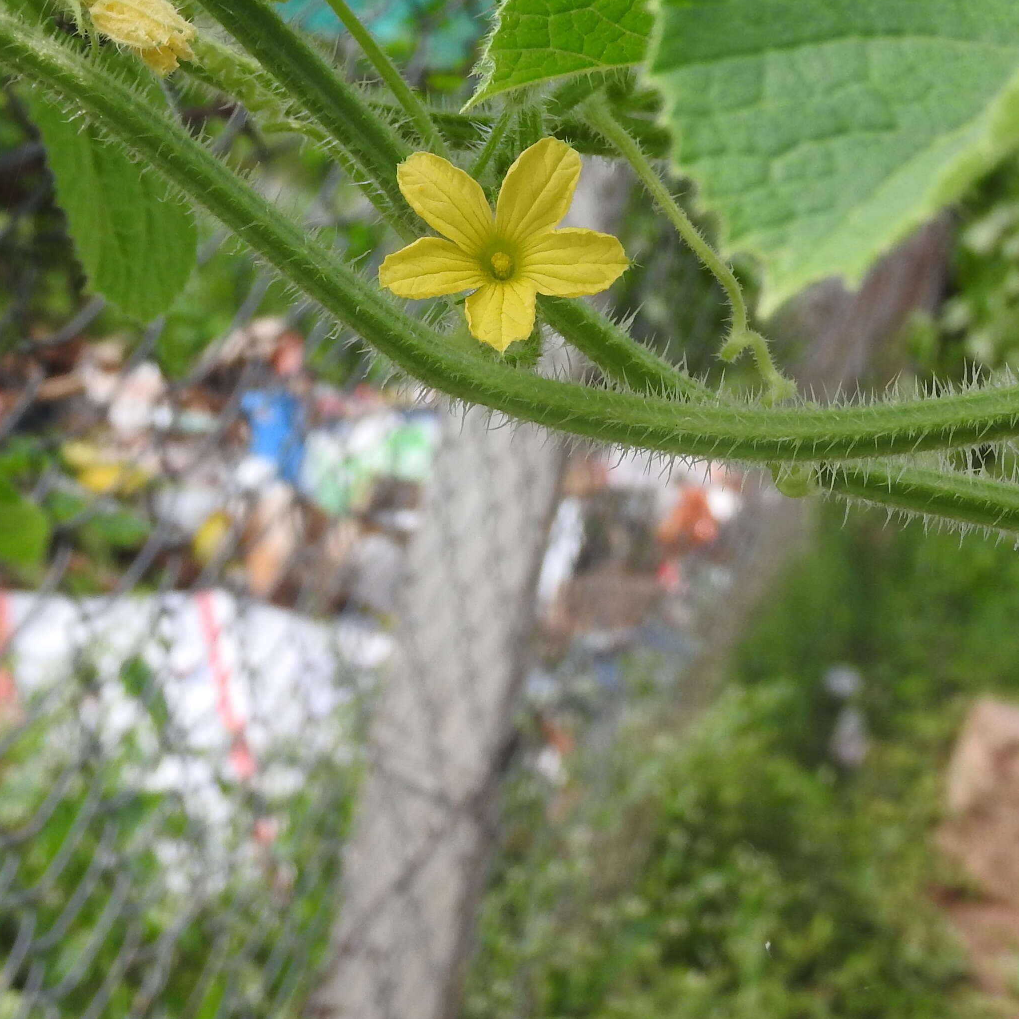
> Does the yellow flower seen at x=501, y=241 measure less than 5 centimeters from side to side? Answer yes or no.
Yes
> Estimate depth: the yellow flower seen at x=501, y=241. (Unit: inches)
8.1
